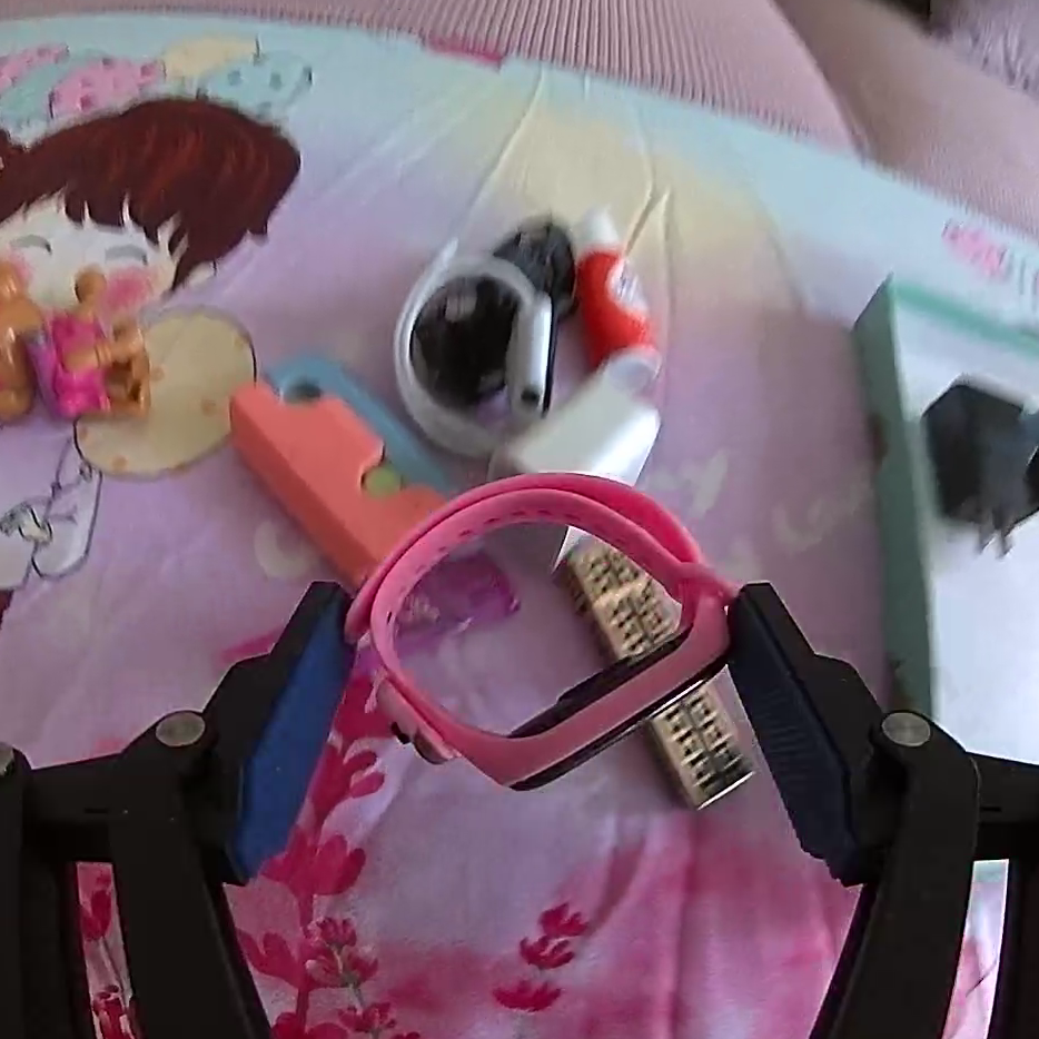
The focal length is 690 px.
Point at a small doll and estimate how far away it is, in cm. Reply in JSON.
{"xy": [28, 356], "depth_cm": 16.7}
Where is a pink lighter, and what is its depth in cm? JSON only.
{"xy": [473, 601], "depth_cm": 18.5}
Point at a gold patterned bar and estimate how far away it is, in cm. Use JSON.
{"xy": [690, 740], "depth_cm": 16.4}
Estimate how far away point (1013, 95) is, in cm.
60.2
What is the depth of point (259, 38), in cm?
31.9
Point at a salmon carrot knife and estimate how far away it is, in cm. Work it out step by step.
Position in the image: (328, 467)
Opposite edges: (279, 507), (366, 424)
Size in the image = sqrt((366 - 279)^2 + (507 - 424)^2) = 120 px
Actual size ≈ 3.4 cm
Distance = focal length * actual size / size in the image = 690 * 3.4 / 120 = 19.6 cm
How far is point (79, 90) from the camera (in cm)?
26.4
